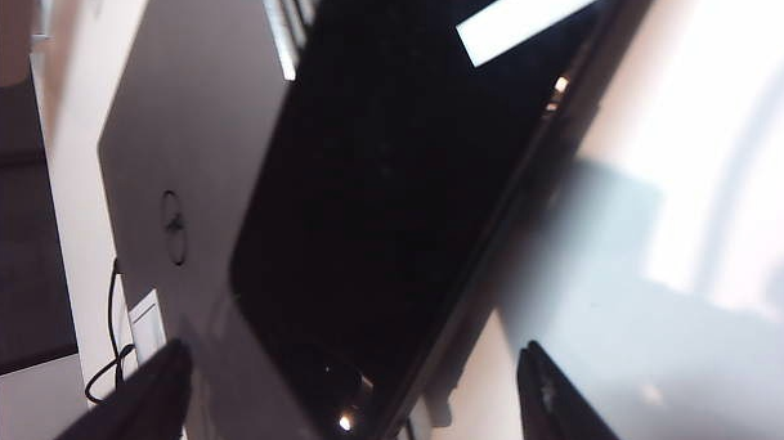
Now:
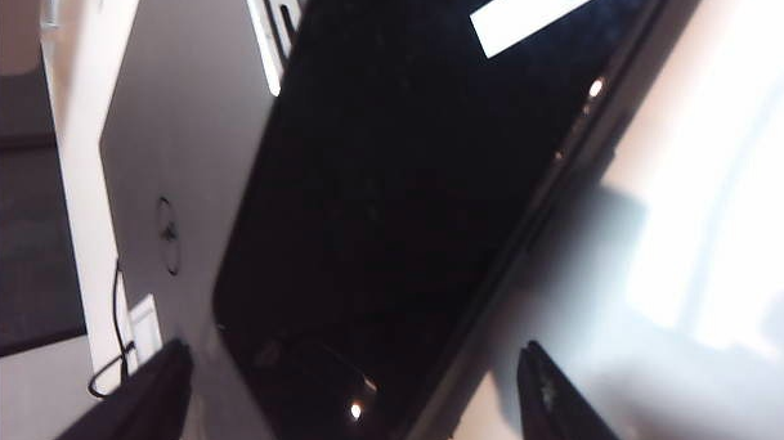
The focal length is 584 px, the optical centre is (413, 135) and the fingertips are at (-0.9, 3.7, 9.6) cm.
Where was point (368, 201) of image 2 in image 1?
[382, 161]
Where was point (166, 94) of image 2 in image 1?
[175, 90]
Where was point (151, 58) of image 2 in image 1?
[158, 57]
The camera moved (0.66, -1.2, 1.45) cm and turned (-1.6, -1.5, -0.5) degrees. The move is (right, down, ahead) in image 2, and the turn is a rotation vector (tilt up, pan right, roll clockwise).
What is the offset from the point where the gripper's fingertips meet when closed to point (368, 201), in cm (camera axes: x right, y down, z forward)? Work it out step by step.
In image 1: (382, 161)
Lens distortion: small
Corrected for the turn = (382, 161) rotated by (1.6, 1.5, 0.5) degrees = (397, 144)
Disparity in y = 144 - 201 = -57 px
Pixels from centre = 144 - 135 = 9 px
Depth = (focal length · move down - pixels from centre · move ahead) / disparity = (584 · (-1.2) - 9 · 1.45) / (-57) = (-700.8 - 13.05) / (-57) = -713.85 / (-57) = 12.5 cm
Right of the camera = (x - centre x) · depth / focal length = (368 - 413) · 12.5 / 584 = -1.0 cm
Down from the camera = (y - centre y) · depth / focal length = (201 - 135) · 12.5 / 584 = 1.4 cm
From the fingertips = (right, down, depth) - fingertips = (-1.0, 1.4, 12.5) - (-0.9, 3.7, 9.6) = (-0.1, -2.3, 2.9) cm
If I closed now, would that point be between the fingertips? no
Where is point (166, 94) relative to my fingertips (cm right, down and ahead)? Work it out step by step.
In image 1: (175, 90)
Lens distortion: small
Corrected for the turn = (175, 90) rotated by (1.6, 1.5, 0.5) degrees = (193, 72)
Disparity in x = 193 - 166 = 27 px
Pixels from centre = 193 - 413 = -220 px
Depth = (focal length · move right - pixels from centre · move ahead) / disparity = (584 · 0.66 - (-220) · 1.45) / 27 = (385.44 - (-319)) / 27 = 704.44 / 27 = 26.1 cm
Right of the camera = (x - centre x) · depth / focal length = (166 - 413) · 26.1 / 584 = -11.0 cm
Down from the camera = (y - centre y) · depth / focal length = (94 - 135) · 26.1 / 584 = -1.8 cm
From the fingertips = (right, down, depth) - fingertips = (-11.0, -1.8, 26.1) - (-0.9, 3.7, 9.6) = (-10.1, -5.5, 16.5) cm
If I closed now, would that point be between the fingertips? no
